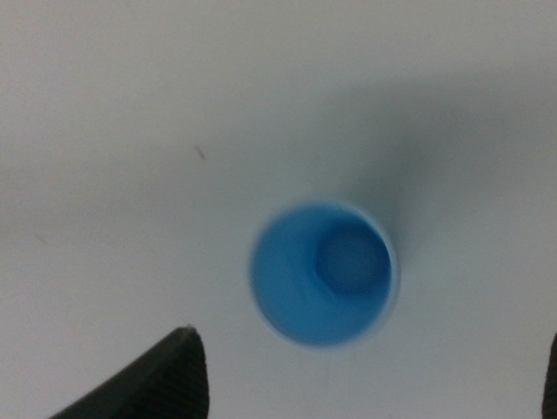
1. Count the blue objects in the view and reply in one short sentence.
There is one blue object.
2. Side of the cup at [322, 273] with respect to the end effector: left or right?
left
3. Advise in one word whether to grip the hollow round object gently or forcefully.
Gently
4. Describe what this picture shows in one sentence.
A round, hollow blue object that looks like a cup sits on a plain pale surface, with dark gripper fingers showing at the bottom left and right edge.
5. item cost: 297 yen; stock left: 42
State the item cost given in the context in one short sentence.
The item cost is 297 yen.
